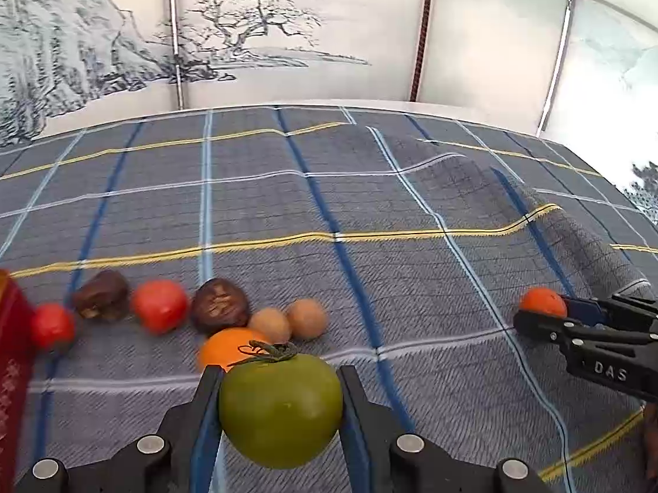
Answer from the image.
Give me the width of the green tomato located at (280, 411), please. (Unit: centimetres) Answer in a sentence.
The green tomato located at (280, 411) measures 3.5 cm across.

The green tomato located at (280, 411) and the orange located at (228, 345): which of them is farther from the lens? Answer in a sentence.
Comparing how far the green tomato located at (280, 411) and the orange located at (228, 345) are from the camera, the farther is the orange.

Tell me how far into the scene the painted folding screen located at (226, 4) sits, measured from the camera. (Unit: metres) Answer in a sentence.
The painted folding screen located at (226, 4) appears at a camera distance of 0.494 m.

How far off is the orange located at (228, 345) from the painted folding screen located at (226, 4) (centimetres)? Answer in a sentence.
Taking depth into account, the painted folding screen located at (226, 4) and the orange located at (228, 345) are 62.1 cm apart.

